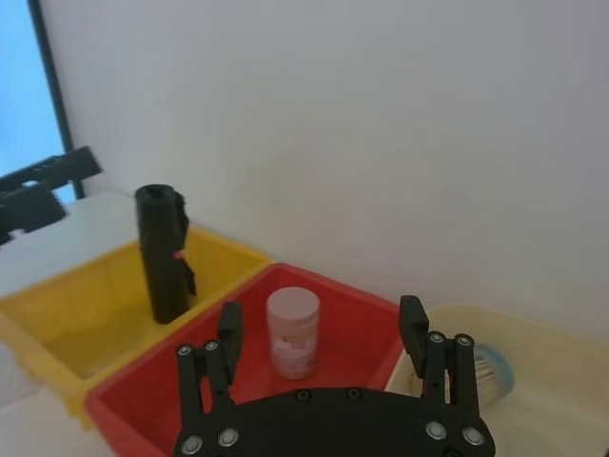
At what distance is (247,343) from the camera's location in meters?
0.415

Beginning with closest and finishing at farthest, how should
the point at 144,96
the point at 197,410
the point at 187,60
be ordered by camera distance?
the point at 197,410
the point at 187,60
the point at 144,96

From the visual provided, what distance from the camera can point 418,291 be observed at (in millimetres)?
462

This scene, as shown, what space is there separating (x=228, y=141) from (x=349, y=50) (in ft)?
0.776

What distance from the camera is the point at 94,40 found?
654mm

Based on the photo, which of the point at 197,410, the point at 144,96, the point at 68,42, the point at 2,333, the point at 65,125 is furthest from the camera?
the point at 65,125

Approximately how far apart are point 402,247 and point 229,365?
1.112ft

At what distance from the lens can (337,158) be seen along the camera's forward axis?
1.492 feet

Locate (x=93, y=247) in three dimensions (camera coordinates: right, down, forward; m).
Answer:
(-0.344, 0.030, 0.601)

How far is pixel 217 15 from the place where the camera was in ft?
1.575

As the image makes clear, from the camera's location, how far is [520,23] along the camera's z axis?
31.1 cm

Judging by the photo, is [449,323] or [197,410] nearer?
[197,410]

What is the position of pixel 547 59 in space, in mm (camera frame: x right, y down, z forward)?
(202, -141, 310)

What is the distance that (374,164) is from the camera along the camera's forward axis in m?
0.429

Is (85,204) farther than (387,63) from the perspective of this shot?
Yes

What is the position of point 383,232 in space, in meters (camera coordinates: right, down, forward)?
(0.095, 0.005, 0.457)

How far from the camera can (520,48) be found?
0.317 metres

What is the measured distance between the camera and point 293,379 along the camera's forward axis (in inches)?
14.51

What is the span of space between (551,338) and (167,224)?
15.18 inches

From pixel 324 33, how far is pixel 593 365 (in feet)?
1.362

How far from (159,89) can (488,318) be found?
1.862 feet

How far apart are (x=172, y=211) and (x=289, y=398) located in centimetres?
30.5

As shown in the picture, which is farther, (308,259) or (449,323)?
(308,259)
